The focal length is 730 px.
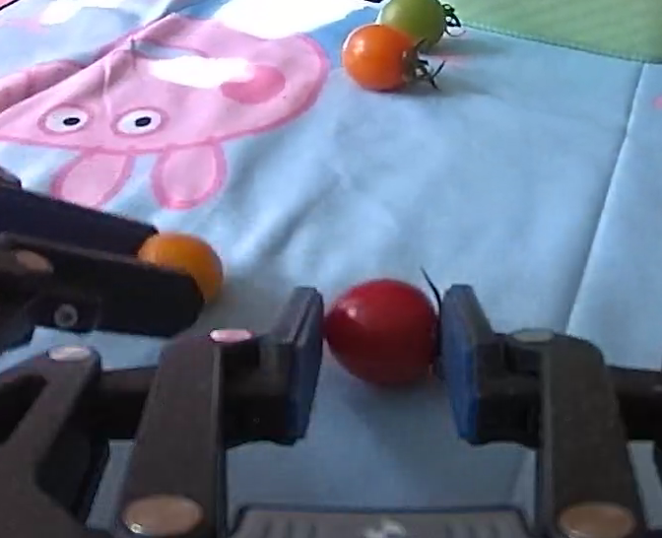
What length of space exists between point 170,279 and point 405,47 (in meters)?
0.156

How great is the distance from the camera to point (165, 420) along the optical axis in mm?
78

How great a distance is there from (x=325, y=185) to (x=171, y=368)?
0.154m

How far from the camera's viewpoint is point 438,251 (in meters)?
0.208

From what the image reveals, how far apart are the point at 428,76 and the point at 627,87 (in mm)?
87

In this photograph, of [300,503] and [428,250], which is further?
[428,250]

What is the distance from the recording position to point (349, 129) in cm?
26.7

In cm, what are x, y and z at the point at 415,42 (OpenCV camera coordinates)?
(3.3, -9.0, 28.2)

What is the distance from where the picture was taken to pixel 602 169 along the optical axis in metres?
0.236

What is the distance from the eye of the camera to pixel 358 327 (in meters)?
0.143

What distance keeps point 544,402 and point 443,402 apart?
0.265 feet

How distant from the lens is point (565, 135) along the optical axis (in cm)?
25.7

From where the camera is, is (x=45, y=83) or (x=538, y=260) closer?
(x=538, y=260)

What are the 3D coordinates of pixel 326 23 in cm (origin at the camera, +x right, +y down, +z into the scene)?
(-0.3, -12.4, 35.8)

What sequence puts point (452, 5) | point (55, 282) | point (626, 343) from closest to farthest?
point (55, 282), point (626, 343), point (452, 5)

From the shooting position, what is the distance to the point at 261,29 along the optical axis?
351mm

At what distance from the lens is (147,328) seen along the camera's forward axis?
166 mm

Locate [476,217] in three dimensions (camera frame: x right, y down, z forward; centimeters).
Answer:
(4.4, -1.5, 21.9)

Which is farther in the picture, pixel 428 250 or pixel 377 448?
pixel 428 250

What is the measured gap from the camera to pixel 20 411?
8.2cm

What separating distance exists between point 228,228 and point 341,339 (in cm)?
8.6

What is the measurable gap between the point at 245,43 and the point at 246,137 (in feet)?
0.304

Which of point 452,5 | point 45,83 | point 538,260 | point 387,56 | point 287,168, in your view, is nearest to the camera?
point 538,260
